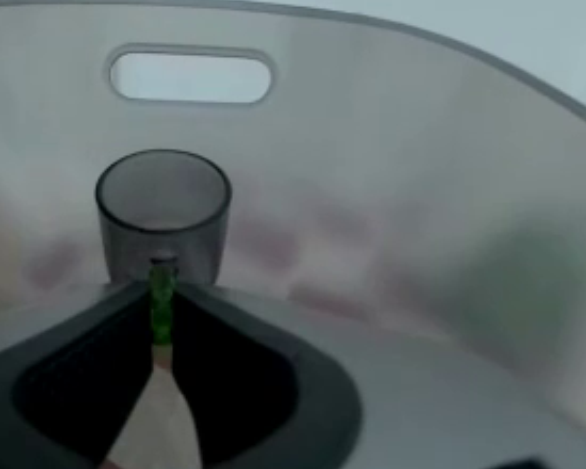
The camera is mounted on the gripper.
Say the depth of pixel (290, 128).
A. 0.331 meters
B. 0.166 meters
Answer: B
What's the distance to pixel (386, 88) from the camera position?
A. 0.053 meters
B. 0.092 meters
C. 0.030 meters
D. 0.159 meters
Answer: D
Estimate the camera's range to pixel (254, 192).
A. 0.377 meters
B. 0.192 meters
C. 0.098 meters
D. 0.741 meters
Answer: B
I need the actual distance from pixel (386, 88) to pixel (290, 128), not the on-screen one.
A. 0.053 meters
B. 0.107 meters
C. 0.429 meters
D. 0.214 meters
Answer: A
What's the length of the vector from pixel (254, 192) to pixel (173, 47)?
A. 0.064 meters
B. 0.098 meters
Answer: B
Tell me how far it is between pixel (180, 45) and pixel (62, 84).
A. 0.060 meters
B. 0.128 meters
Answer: A
